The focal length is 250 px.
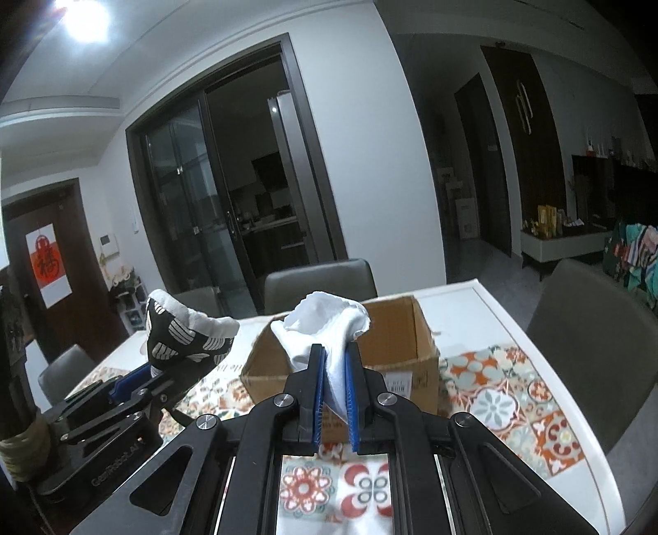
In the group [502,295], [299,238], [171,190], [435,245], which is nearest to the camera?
[435,245]

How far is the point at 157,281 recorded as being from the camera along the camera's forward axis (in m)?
1.840

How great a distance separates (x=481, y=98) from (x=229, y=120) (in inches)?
119.78

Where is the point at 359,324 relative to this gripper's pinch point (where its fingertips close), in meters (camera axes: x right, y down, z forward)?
(0.014, -0.013, 0.014)

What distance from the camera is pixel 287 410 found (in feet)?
0.236

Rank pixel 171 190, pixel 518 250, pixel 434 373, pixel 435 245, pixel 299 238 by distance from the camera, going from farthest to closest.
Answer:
pixel 299 238
pixel 518 250
pixel 171 190
pixel 435 245
pixel 434 373

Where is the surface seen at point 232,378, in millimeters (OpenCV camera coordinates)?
(-230, 219, 521)

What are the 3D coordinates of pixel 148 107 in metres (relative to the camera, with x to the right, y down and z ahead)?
(-1.473, -1.408, 1.238)

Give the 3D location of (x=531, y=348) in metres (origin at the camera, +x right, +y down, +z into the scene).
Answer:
(0.367, 0.120, 0.352)

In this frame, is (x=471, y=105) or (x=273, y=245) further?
(x=273, y=245)

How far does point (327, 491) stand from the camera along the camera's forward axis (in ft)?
0.803

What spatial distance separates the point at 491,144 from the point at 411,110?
1.740 meters

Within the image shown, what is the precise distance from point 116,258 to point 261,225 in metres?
2.202

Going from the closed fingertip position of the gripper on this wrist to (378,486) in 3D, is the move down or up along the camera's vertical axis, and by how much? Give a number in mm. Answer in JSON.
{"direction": "down", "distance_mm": 216}

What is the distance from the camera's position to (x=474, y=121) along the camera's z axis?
7.447ft

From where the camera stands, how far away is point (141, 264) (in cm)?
180.1

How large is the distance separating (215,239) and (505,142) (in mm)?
2794

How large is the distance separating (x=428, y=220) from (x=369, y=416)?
1.481 meters

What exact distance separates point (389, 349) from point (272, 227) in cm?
340.0

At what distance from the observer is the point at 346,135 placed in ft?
4.125

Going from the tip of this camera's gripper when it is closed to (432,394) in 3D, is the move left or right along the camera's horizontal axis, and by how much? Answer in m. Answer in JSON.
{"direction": "right", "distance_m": 0.113}

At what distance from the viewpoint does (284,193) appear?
3.642 m

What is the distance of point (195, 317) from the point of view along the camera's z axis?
135 millimetres

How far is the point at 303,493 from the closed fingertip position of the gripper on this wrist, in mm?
268

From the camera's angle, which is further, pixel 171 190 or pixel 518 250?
pixel 518 250

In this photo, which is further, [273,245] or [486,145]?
[273,245]

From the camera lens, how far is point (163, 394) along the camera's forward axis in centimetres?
11.0
